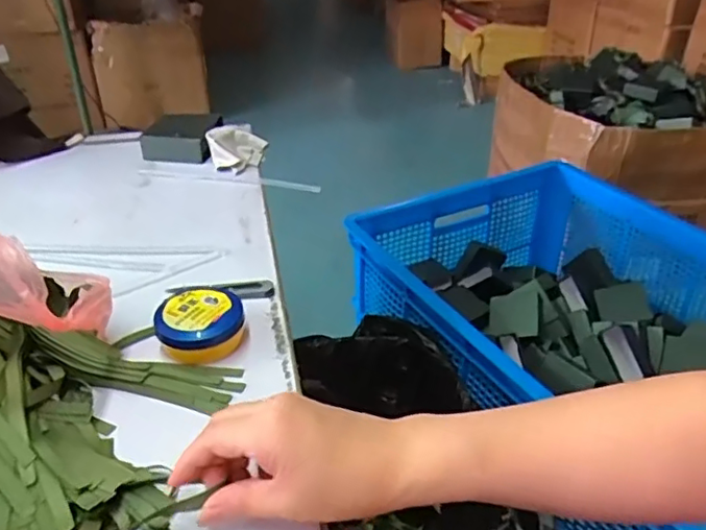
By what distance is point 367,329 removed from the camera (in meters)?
0.980

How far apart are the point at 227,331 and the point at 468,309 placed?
73.8cm

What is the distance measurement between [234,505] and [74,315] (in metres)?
0.181

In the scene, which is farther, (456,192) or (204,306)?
(456,192)

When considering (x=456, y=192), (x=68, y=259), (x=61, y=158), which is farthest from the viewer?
(x=456, y=192)

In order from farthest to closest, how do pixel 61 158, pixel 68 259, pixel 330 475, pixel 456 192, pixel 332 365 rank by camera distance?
pixel 456 192, pixel 332 365, pixel 61 158, pixel 68 259, pixel 330 475

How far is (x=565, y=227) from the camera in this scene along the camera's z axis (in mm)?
1386

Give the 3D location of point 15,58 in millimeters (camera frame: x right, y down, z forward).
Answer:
(-1347, -821, 2439)

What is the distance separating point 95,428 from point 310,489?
194 mm

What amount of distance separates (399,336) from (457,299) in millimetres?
258

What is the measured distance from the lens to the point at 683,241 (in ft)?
3.720

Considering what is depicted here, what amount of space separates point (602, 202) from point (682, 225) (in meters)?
0.186

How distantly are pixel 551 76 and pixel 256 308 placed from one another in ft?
5.283

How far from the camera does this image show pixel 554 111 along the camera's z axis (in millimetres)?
1592

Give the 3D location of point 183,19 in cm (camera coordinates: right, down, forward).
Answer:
(-69.7, -100.6, 250.8)

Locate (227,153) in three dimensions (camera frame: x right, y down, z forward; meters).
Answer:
(-0.166, -0.148, 0.814)

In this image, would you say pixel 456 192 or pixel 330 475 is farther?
pixel 456 192

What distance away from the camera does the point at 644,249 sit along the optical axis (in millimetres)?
1279

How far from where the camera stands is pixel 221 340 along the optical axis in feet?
1.650

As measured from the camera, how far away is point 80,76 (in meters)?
2.436

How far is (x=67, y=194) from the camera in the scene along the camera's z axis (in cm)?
74.9

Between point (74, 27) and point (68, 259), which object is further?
point (74, 27)

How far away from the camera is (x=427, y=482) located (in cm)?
34.2
